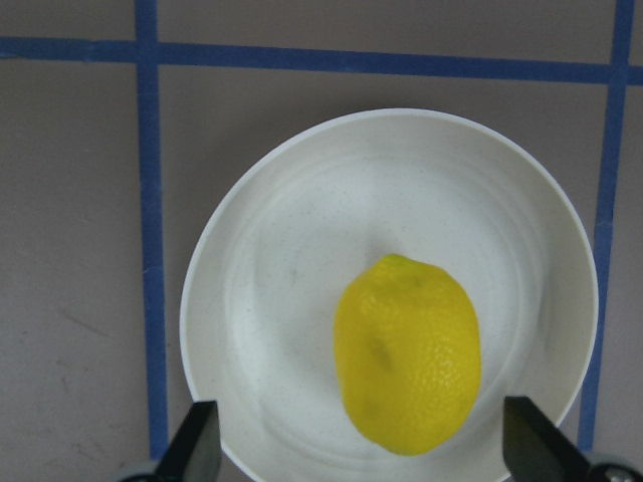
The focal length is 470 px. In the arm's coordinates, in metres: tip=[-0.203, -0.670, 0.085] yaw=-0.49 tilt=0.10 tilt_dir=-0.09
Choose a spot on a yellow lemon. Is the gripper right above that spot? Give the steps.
Yellow lemon: pixel (406, 351)
Going straight down, the gripper lands at: (345, 375)
Offset right in the image ~ 0.022 m
Offset up in the image ~ 0.014 m
Image right, in the arm's axes = (cos(yaw), sin(yaw)) = (cos(-0.49), sin(-0.49)) = (0.882, -0.471)
Image up, in the arm's axes = (-sin(yaw), cos(yaw)) = (0.471, 0.882)
Move = offset right * image right + offset up * image up = 0.022 * (0.882, -0.471) + 0.014 * (0.471, 0.882) = (0.026, 0.002) m
New position = tip + move = (-0.203, -0.670) + (0.026, 0.002) = (-0.177, -0.668) m
Distance to move = sqrt(0.026**2 + 0.002**2) = 0.026 m
Lined up (within 0.02 m)? 0.026 >= 0.02, so no
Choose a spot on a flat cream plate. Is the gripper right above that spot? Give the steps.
Flat cream plate: pixel (281, 302)
Going straight down, the gripper lands at: (345, 375)
Offset right in the image ~ -0.026 m
Offset up in the image ~ 0.023 m
Image right, in the arm's axes = (cos(yaw), sin(yaw)) = (cos(-0.49), sin(-0.49)) = (0.882, -0.471)
Image up, in the arm's axes = (-sin(yaw), cos(yaw)) = (0.471, 0.882)
Move = offset right * image right + offset up * image up = -0.026 * (0.882, -0.471) + 0.023 * (0.471, 0.882) = (-0.012, 0.033) m
New position = tip + move = (-0.203, -0.670) + (-0.012, 0.033) = (-0.215, -0.637) m
Distance to move = sqrt((-0.012)**2 + 0.033**2) = 0.035 m
Lined up (within 0.02 m)? 0.035 >= 0.02, so no
